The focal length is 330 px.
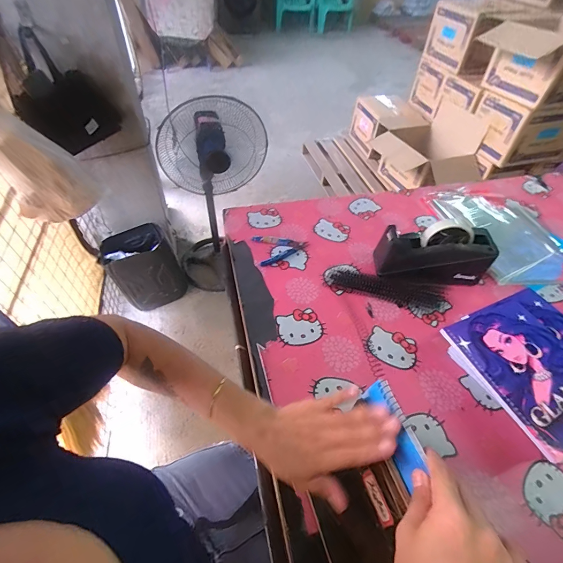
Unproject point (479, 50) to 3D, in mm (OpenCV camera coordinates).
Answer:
(1201, -1403, 2047)

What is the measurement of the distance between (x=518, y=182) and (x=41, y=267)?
1.468 m

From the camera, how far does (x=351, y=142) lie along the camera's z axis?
2.716m

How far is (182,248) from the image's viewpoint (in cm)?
204.0

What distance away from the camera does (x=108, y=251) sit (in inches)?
62.68

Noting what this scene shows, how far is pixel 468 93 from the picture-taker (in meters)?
2.176

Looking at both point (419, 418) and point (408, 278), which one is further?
point (408, 278)

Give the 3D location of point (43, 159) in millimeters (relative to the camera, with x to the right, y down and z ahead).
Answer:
(-665, -339, 904)

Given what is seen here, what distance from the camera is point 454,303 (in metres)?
0.633

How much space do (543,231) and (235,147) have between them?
106.8cm

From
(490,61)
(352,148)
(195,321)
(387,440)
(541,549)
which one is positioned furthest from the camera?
(352,148)

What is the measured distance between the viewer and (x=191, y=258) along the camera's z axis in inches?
73.34

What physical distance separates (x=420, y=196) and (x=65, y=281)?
1.169m

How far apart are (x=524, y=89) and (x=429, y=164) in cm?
55.2

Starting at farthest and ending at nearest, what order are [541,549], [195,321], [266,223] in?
[195,321]
[266,223]
[541,549]

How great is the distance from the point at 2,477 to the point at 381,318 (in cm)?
55.1

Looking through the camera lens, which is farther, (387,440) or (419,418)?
(419,418)

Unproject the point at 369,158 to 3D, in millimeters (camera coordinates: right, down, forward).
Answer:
(681, -952, 2574)

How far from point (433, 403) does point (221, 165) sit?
1224mm

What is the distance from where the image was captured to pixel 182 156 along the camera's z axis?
1374 mm

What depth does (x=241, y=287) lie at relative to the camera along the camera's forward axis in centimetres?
63.6

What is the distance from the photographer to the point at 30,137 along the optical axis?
0.868 meters
